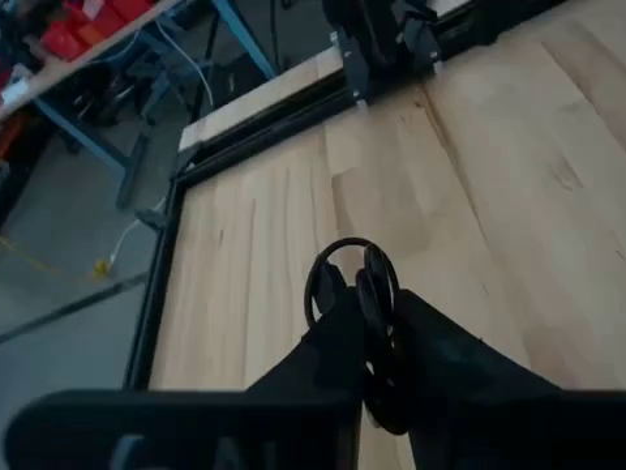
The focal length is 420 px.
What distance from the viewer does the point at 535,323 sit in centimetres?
30.3

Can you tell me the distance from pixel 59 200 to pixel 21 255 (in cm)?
50.3

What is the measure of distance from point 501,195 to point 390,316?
33.2 centimetres

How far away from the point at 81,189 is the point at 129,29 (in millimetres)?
1795

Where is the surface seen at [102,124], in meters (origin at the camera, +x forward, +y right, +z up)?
(3.898, -1.861, 0.979)

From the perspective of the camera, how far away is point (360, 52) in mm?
579

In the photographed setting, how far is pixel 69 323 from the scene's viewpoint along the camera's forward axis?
2352 millimetres

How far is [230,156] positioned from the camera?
0.65m

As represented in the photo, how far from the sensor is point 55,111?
269.1 centimetres

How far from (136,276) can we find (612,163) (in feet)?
7.52

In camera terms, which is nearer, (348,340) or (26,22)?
(348,340)

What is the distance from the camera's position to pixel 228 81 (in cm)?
278.1

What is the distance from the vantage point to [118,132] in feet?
12.01

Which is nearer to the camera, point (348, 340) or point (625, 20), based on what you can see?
point (348, 340)

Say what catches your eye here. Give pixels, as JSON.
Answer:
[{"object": "black USB-C cable", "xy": [346, 242]}]

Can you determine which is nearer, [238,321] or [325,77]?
[238,321]

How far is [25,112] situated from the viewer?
14.849 ft

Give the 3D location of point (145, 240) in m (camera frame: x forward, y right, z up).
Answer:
(2.445, -0.934, -0.034)
